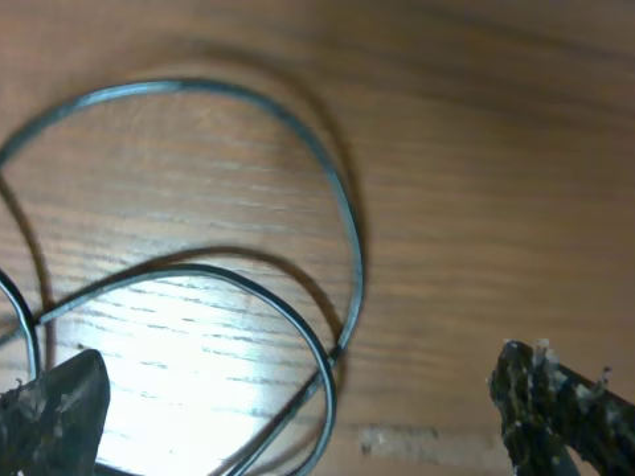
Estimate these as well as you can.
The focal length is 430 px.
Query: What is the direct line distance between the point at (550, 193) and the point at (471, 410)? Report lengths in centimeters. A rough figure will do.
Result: 10 centimeters
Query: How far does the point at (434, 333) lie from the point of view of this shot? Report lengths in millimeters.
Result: 190 millimeters
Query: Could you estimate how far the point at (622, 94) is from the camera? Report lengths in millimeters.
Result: 173 millimeters
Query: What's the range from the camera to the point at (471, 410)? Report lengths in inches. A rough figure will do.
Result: 8 inches
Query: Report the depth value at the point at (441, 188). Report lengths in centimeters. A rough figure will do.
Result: 18 centimeters
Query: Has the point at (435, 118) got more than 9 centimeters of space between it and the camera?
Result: Yep
